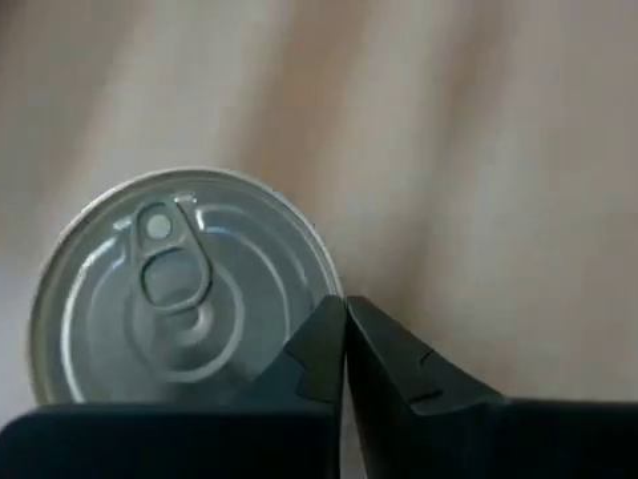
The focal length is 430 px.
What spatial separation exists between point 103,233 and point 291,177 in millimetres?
67

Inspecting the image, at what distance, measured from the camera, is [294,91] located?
166 millimetres

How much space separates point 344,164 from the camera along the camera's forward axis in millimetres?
159

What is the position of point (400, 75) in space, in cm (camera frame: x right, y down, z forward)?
(3.1, -6.2, 16.5)

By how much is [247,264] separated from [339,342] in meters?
0.06

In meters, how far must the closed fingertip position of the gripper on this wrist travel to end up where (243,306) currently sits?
0.03

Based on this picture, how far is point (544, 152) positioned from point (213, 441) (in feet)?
0.51

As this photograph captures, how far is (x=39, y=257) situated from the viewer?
16.0 cm

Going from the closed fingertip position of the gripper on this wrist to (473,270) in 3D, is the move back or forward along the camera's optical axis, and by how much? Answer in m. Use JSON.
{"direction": "forward", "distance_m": 0.038}

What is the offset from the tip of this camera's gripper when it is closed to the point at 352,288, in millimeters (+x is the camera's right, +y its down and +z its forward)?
(5, -3, 40)

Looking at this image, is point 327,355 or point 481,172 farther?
point 481,172

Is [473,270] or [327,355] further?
[473,270]

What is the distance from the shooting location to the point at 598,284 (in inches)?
5.67

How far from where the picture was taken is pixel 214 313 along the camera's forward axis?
126 mm

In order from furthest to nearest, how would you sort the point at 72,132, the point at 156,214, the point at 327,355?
1. the point at 72,132
2. the point at 156,214
3. the point at 327,355

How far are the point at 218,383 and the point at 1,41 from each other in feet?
0.58

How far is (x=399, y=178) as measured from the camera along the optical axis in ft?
0.51

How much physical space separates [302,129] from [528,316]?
0.10m

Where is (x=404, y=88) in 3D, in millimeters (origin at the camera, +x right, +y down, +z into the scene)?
(32, -57, 163)

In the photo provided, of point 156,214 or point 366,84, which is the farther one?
point 366,84

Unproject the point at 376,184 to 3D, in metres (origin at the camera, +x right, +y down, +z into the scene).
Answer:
(0.021, -0.020, 0.156)

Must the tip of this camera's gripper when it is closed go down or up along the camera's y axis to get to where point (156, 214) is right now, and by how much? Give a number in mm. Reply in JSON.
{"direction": "up", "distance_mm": 27}

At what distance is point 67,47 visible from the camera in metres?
0.18

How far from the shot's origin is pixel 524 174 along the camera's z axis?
153 mm

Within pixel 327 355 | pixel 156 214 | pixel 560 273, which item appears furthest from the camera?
pixel 560 273

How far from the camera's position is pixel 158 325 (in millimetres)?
125
